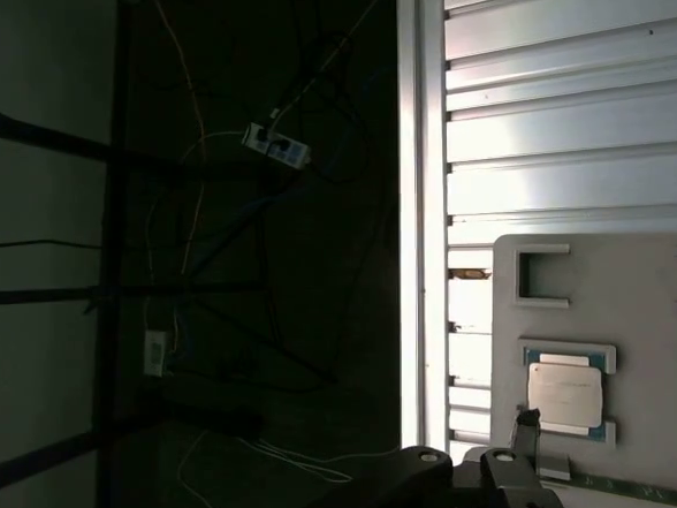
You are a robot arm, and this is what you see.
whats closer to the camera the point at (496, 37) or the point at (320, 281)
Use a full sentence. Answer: Between the point at (320, 281) and the point at (496, 37), the nearer to the camera turns out to be the point at (496, 37).
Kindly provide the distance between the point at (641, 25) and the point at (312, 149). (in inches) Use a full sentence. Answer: The Euclidean distance from the point at (641, 25) to the point at (312, 149) measures 39.0 in.
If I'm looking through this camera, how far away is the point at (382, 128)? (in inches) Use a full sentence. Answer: Along the camera's viewing axis, the point at (382, 128) is 45.3 in out.
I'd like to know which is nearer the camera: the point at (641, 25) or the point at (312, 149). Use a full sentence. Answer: In this photo, of the point at (641, 25) and the point at (312, 149), the one closer to the camera is the point at (641, 25).
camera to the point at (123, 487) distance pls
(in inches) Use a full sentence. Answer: The point at (123, 487) has a depth from the camera of 55.4 in.
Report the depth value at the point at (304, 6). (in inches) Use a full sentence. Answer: From the lens, the point at (304, 6) is about 49.4 in away.
